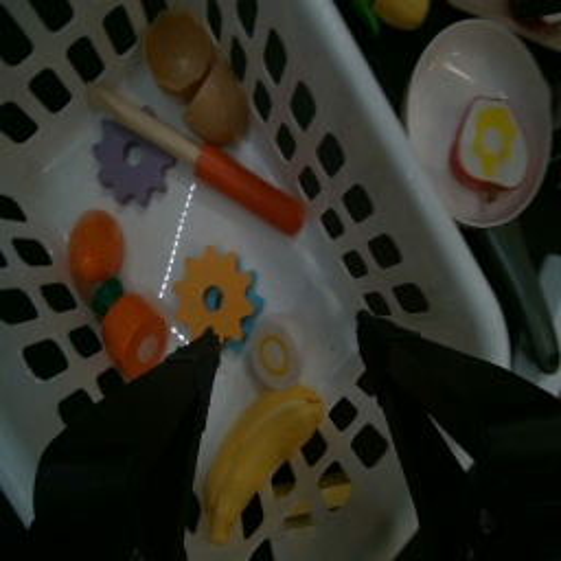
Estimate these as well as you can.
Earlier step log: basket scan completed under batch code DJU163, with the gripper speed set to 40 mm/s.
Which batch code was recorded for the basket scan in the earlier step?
DJU163
Pick the farther one: the point at 470,161 or the point at 491,448.
Between the point at 470,161 and the point at 491,448, the greater distance from the camera belongs to the point at 470,161.
The banana at 259,450 is how far from the camera? No need to be exact.
The camera is separated from the banana at 259,450 by 20 centimetres.
Let me check the distance from the banana at 259,450 to the point at 196,279. No need to be exact.
The distance of the banana at 259,450 from the point at 196,279 is about 9 centimetres.
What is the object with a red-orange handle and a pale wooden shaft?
A toy knife or similar utensil
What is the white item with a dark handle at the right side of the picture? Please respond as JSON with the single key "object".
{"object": "toy frying pan"}
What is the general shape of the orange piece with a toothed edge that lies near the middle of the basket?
Gear-shaped
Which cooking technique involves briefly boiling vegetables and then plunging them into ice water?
Blanching
